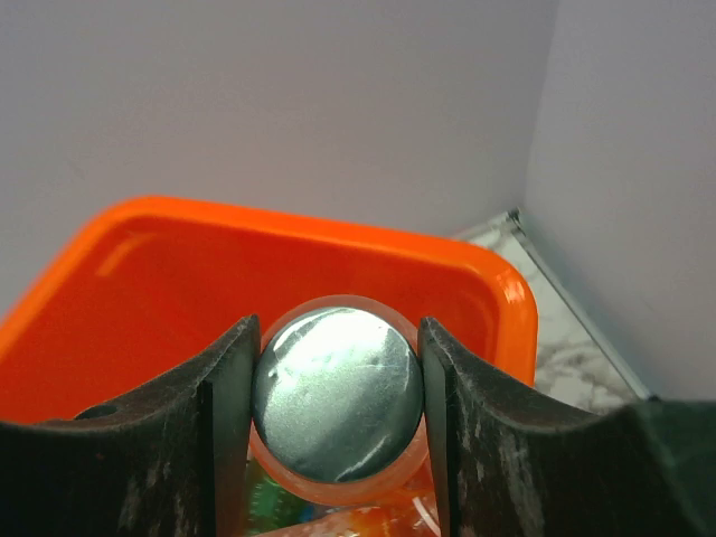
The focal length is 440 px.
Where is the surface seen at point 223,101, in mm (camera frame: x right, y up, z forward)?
(-136, 168, 429)

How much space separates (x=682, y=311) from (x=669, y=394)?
128 millimetres

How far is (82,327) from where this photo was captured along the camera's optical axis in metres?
0.287

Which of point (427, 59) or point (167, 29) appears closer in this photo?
point (167, 29)

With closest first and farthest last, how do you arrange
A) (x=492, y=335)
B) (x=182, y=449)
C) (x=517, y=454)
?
(x=517, y=454) → (x=182, y=449) → (x=492, y=335)

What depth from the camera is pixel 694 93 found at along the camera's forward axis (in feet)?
1.175

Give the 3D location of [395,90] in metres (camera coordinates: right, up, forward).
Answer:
(0.038, 0.202, 0.485)

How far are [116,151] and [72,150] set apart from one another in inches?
1.50

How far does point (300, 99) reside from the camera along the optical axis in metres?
0.456

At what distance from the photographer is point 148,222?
0.307 m

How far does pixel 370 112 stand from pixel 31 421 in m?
0.415

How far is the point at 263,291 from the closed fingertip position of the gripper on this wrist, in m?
0.200

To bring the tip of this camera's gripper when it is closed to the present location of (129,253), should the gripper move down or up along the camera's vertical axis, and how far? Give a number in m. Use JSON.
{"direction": "up", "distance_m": 0.032}

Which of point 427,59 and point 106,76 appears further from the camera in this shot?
point 427,59

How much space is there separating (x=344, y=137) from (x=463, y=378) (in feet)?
1.493

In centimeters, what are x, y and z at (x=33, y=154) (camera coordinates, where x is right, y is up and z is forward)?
(-30.9, 11.0, 40.7)

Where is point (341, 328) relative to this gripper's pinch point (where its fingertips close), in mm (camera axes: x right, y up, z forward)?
(0, 3, -19)

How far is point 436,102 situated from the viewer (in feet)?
1.690

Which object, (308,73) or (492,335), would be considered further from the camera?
(308,73)

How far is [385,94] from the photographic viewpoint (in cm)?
48.5

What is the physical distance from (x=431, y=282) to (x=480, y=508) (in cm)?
19.3

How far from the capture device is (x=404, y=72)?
47.2 centimetres

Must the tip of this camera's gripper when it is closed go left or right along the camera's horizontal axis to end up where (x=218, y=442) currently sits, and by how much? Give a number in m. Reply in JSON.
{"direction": "left", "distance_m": 0.025}

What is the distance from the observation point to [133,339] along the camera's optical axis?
325 millimetres

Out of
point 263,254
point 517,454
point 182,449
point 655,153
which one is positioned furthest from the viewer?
point 655,153

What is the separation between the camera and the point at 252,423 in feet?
0.403

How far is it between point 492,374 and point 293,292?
243 millimetres
